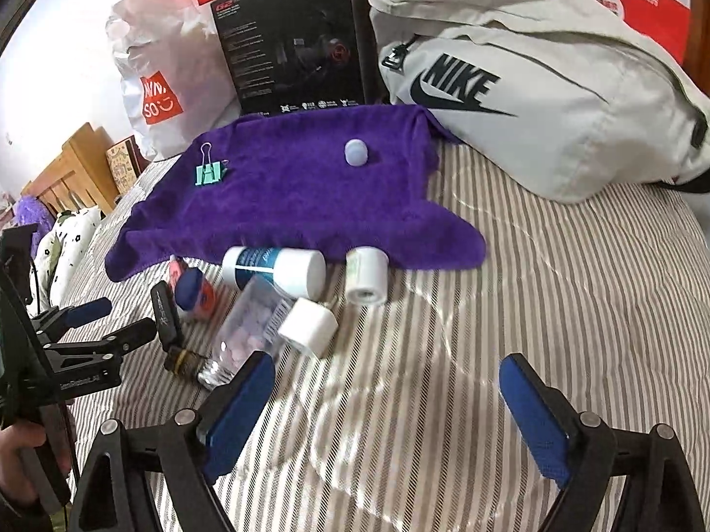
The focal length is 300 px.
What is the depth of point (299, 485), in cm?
14.0
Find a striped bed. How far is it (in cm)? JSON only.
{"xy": [552, 308], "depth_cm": 19.4}
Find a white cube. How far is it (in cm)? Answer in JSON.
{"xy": [308, 327], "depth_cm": 17.8}
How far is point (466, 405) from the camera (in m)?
0.164
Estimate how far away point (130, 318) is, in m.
0.222
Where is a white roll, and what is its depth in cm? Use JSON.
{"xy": [365, 273], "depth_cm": 19.5}
